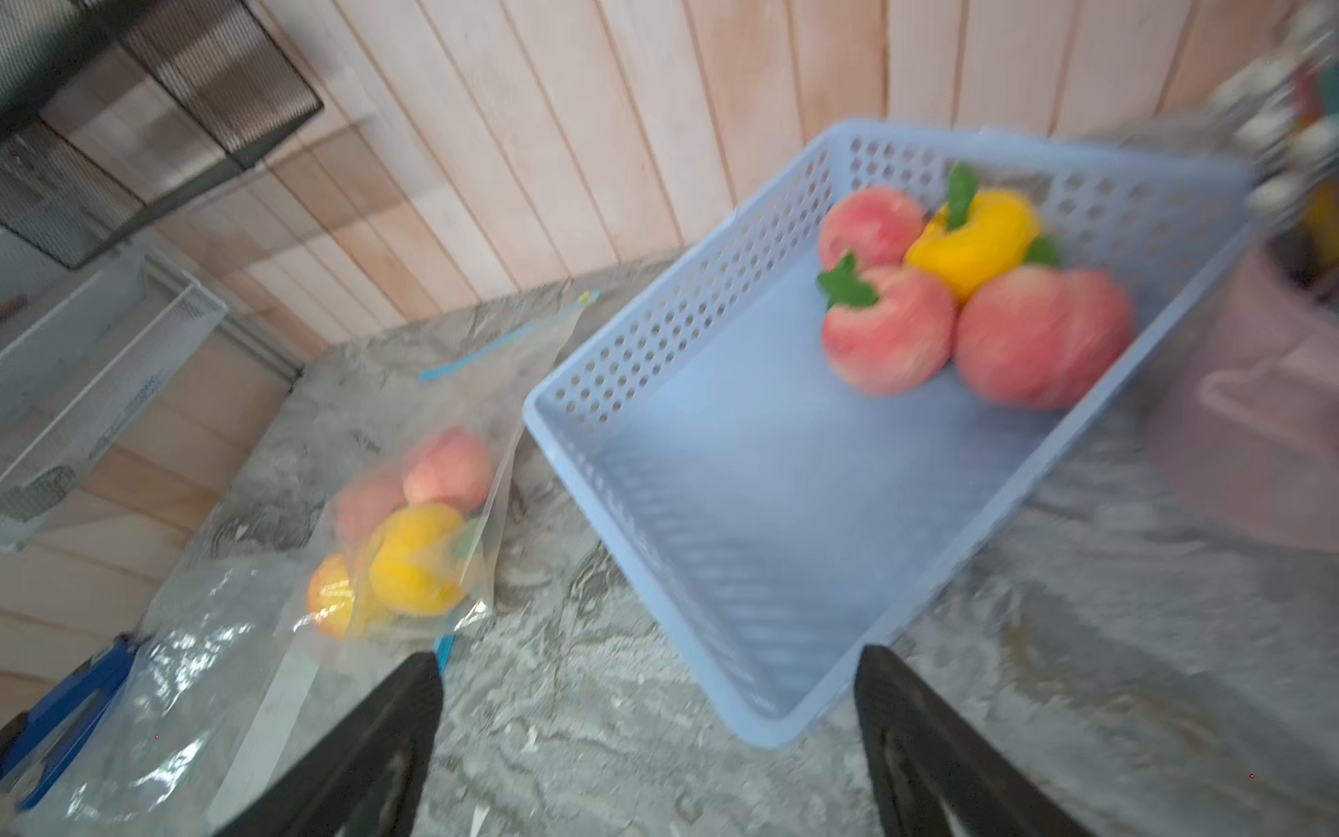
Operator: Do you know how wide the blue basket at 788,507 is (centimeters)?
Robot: 34.6 cm
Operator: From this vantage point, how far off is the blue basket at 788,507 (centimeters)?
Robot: 30.6 cm
